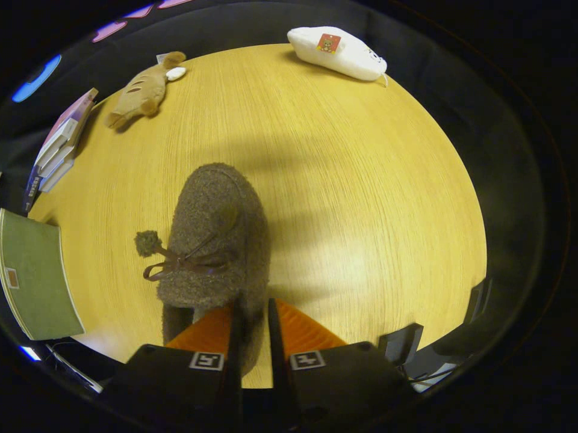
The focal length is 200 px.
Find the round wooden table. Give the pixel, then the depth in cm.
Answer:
(361, 198), 20.3 cm

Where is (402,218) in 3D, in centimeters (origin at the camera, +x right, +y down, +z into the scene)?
(13.0, 0.1, 19.9)

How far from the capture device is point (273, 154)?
0.698ft

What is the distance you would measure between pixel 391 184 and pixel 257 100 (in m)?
0.218

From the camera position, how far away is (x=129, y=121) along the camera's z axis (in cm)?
24.2

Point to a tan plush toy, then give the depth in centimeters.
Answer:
(141,93), 20.4 centimeters

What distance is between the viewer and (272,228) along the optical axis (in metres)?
0.195

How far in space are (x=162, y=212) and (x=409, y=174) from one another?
0.307m

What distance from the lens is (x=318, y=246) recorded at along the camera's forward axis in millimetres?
192

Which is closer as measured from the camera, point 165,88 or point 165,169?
point 165,169

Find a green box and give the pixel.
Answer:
[36, 276]

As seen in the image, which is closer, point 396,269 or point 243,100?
point 396,269

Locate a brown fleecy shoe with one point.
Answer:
(214,240)

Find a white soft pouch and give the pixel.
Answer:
[340,53]

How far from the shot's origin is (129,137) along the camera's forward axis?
0.232 metres

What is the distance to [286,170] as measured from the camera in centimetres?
20.8

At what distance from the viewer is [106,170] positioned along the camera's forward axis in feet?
0.717

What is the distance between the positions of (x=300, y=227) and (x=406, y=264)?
5.20 inches

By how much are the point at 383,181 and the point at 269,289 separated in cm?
18.4

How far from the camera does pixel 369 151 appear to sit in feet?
0.709

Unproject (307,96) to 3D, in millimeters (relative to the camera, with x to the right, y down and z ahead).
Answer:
(35, -199, 236)
